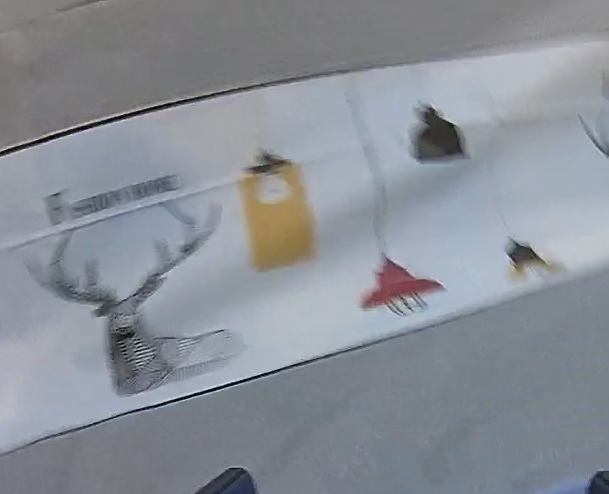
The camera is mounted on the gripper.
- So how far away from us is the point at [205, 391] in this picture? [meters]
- 0.494 m
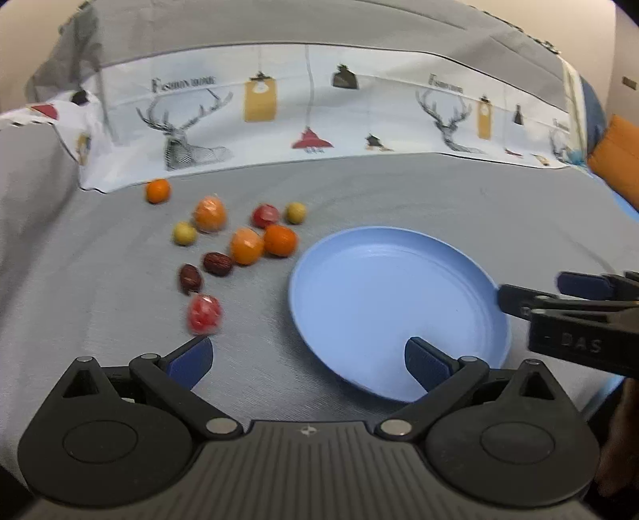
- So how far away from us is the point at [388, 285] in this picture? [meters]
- 0.303 m
